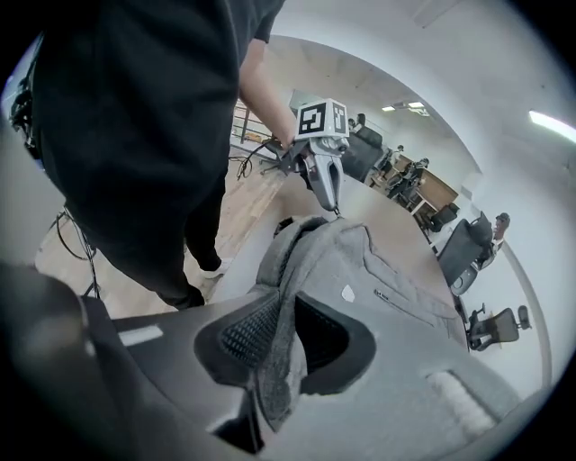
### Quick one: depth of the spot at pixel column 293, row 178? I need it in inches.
17.1 in

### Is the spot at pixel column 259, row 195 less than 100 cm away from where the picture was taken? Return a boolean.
False

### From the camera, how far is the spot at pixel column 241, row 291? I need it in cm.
16.6 cm

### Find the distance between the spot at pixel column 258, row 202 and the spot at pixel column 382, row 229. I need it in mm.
1294 mm

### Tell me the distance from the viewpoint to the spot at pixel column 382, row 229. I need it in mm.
420 mm

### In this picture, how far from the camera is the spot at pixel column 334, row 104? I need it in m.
0.171 m

